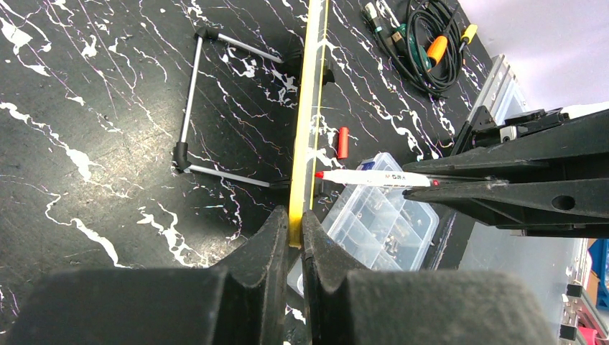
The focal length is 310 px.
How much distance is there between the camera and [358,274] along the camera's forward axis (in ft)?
0.111

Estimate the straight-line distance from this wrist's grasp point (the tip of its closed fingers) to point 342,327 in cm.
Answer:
11.4

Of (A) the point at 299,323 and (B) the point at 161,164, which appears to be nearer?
(B) the point at 161,164

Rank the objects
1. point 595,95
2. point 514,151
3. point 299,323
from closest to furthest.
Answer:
point 514,151 < point 299,323 < point 595,95

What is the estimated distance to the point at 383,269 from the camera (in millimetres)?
369

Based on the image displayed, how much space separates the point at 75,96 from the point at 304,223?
24.8 centimetres

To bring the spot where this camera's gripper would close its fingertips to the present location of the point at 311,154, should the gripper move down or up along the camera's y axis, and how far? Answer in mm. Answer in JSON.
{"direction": "up", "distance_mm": 27}

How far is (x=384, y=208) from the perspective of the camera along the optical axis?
38.2 cm

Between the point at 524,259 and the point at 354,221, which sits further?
the point at 524,259

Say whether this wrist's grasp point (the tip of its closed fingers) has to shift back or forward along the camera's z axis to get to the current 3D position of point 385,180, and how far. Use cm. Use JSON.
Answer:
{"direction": "forward", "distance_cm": 3.5}

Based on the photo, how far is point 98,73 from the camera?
0.269 meters

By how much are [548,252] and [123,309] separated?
0.901m

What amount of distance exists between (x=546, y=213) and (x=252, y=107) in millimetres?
275

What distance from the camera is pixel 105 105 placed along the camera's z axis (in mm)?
268

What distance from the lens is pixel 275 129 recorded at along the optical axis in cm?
35.8

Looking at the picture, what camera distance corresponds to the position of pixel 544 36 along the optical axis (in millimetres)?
641

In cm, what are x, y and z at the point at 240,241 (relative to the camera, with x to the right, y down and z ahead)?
(-6.0, 6.6, 31.5)

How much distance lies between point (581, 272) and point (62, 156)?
1.091m

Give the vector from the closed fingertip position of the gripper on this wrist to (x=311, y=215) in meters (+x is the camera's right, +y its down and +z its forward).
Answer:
(0.008, -0.001, -0.020)

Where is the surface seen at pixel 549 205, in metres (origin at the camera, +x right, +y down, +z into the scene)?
(0.133, 0.016, 0.163)

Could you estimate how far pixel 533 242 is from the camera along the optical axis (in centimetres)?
66.6

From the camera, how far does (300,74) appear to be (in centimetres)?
37.5

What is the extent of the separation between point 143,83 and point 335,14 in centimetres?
28.8

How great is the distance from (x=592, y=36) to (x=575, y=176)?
66.6 cm

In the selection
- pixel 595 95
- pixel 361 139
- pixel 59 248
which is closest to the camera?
pixel 59 248

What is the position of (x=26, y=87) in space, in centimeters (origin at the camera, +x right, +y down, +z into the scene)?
(-21.3, -6.9, 24.0)

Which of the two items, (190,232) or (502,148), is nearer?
(502,148)
